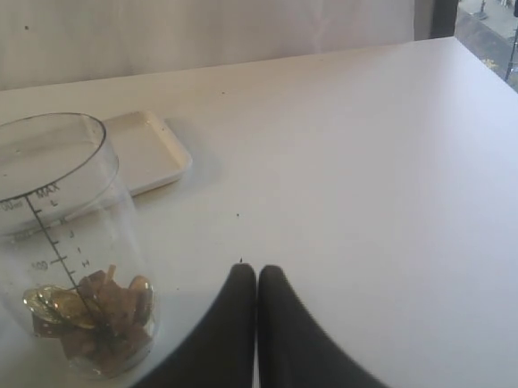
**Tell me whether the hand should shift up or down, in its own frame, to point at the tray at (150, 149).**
Down

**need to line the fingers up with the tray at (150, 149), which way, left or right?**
Left

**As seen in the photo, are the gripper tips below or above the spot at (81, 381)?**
Above

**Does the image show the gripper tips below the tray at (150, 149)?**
Yes

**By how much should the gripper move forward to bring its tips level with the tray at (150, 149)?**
16.2 inches

